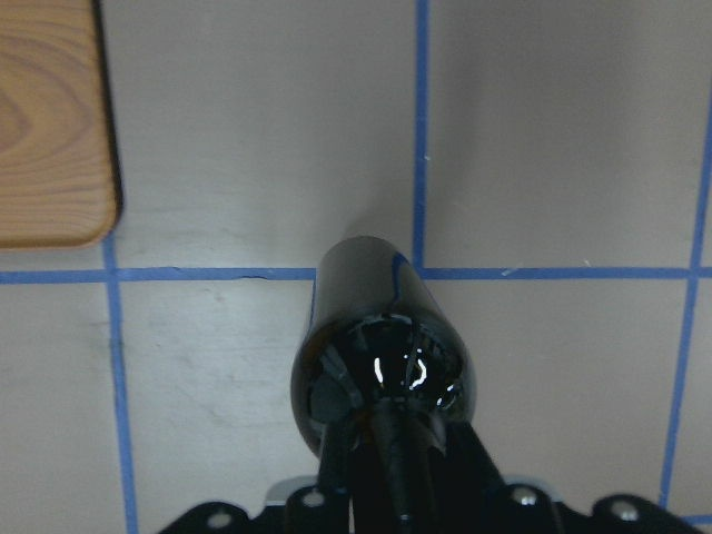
1. Tell me the distance from the viewpoint to point <669, 369>.
45.6 cm
2. Tell me the distance from the viewpoint to point <467, 267>.
42.3 cm
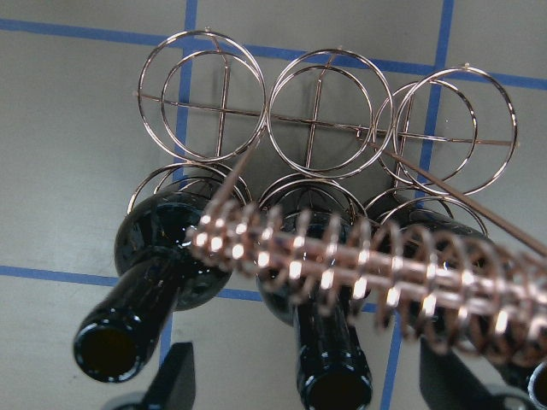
3. Tell me the distance from the viewpoint to point <4, 360>.
41.2 cm
4. Tell me the distance from the viewpoint to point <2, 348>.
41.1 cm
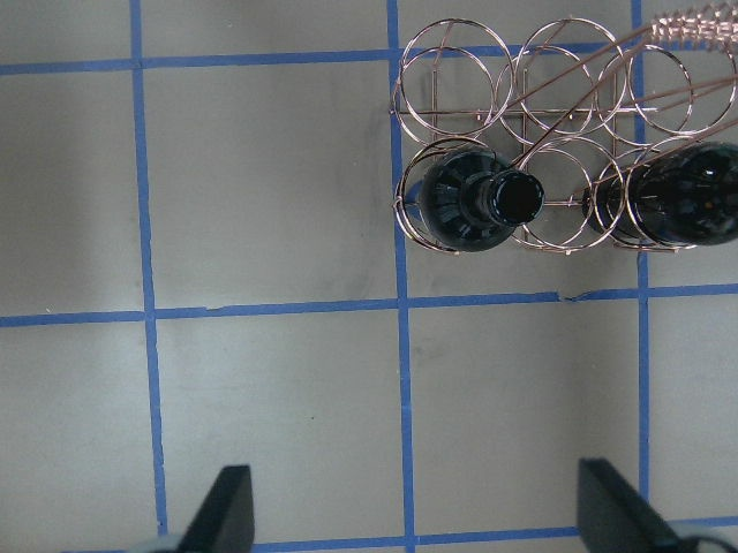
5. Tell me the distance from the viewpoint to point <694, 31>.
20.0 cm
6. Tell me the distance from the viewpoint to point <717, 444>.
53.6 cm
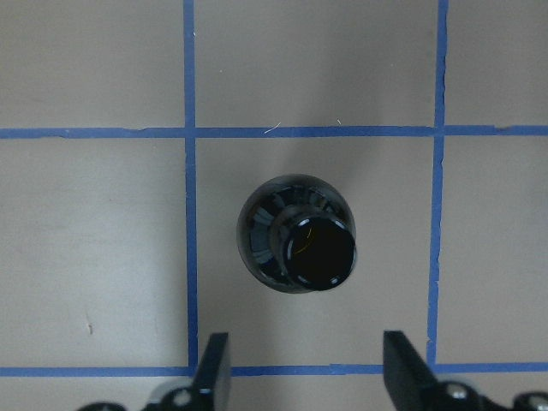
7. Tell me the distance from the viewpoint to point <249, 326>.
39.7 cm
8. Tell me the distance from the viewpoint to point <400, 288>.
39.5 cm
